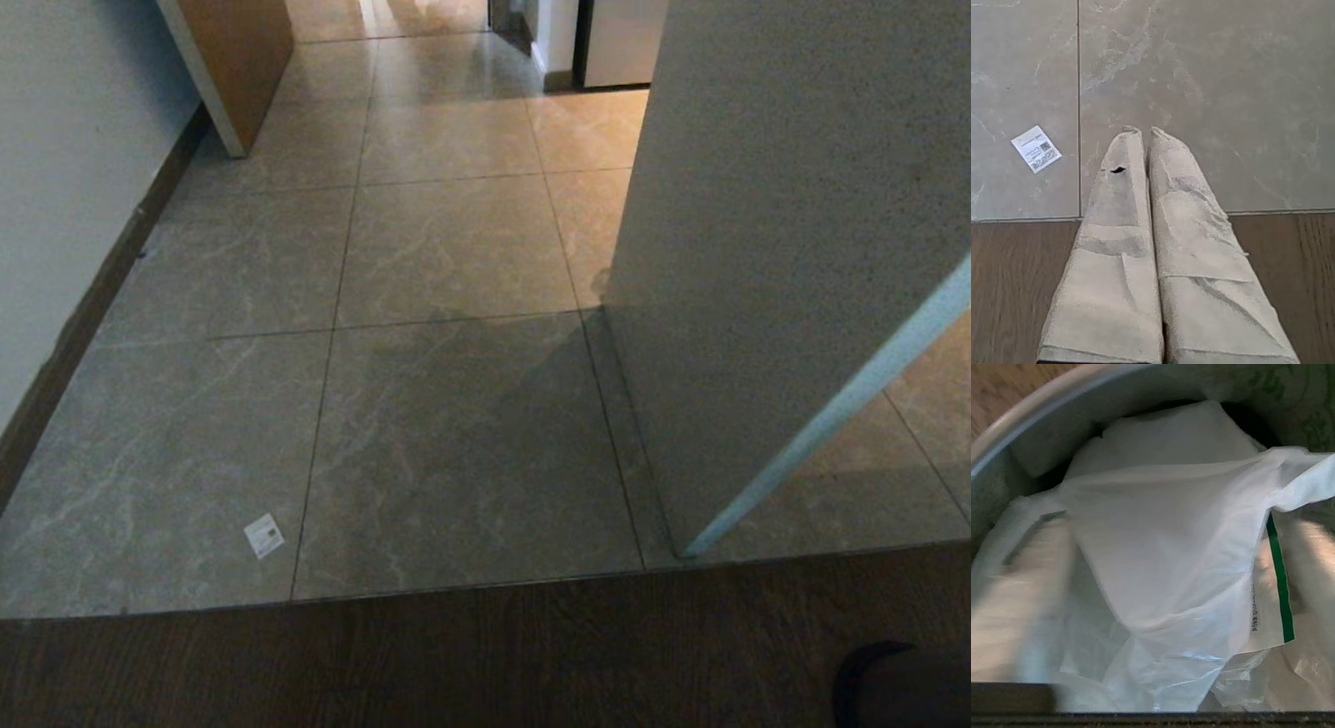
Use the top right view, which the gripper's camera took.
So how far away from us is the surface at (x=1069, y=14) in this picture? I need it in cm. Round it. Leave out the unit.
91
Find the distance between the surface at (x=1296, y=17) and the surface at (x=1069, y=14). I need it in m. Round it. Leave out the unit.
0.41
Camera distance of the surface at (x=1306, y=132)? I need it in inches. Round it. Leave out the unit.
33
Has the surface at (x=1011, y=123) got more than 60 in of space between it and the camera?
No.
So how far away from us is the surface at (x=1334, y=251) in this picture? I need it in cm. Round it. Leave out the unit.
76
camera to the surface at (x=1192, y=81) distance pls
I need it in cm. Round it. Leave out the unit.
87
